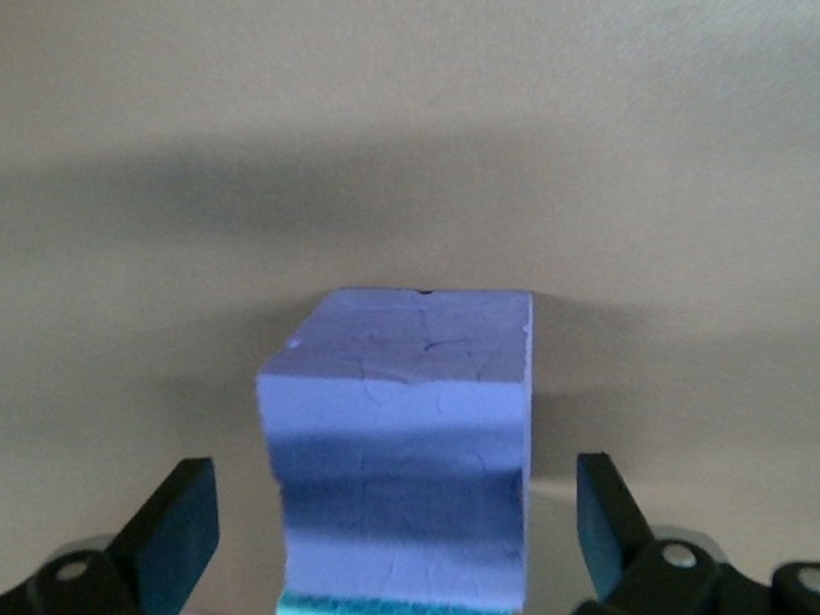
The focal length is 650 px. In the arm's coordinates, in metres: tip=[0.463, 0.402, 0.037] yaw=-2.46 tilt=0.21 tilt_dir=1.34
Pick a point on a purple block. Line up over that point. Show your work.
Purple block: at (401, 456)
Spot straight below the gripper: (399, 466)
Gap right in the picture ~ 0.006 m
Gap up in the picture ~ 0.017 m
Picture right, in the arm's axes = (cos(yaw), sin(yaw)) = (cos(-2.46), sin(-2.46)) = (-0.777, -0.630)
Picture up, in the arm's axes = (-sin(yaw), cos(yaw)) = (0.630, -0.777)
Move = gap right * picture right + gap up * picture up = 0.006 * (-0.777, -0.630) + 0.017 * (0.630, -0.777) = (0.006, -0.017) m
Target = tip + move = (0.463, 0.402) + (0.006, -0.017) = (0.469, 0.385) m
Distance to move = sqrt(0.006**2 + (-0.017)**2) = 0.018 m
Already lined up (within 0.02 m)? 0.018 < 0.02, so yes
